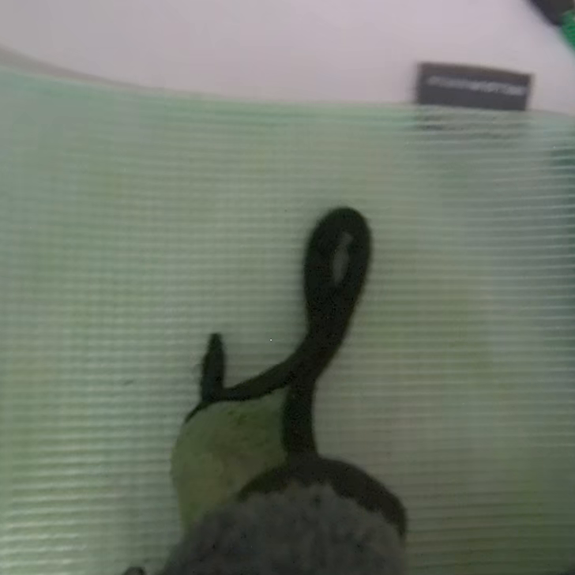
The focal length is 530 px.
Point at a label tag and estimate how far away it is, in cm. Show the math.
Position in the image: (453, 85)
Edges: (416, 83), (530, 91)
Size in the image = √((530 - 416)² + (91 - 83)²) = 114 px
Physical size ≈ 3.8 cm
Distance = focal length · physical size / size in the image = 530 · 3.8 / 114 = 17.7 cm
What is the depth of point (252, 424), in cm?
12.8
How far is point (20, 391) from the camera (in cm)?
13.3
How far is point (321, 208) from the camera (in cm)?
15.3
